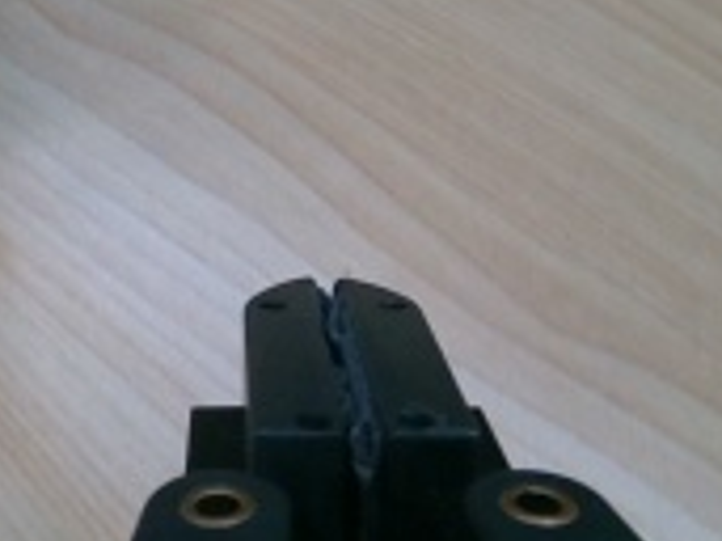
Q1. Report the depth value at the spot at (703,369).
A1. 188 mm

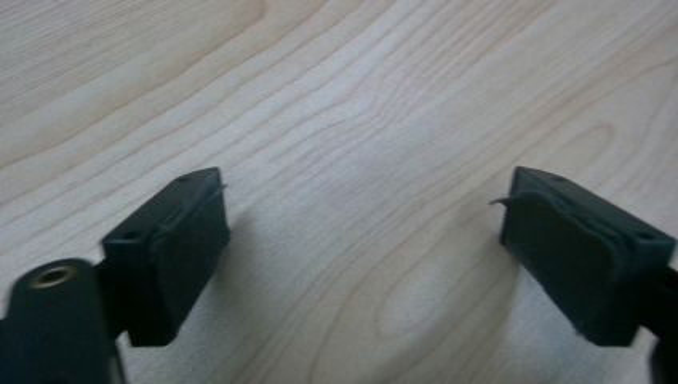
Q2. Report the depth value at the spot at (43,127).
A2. 120 mm

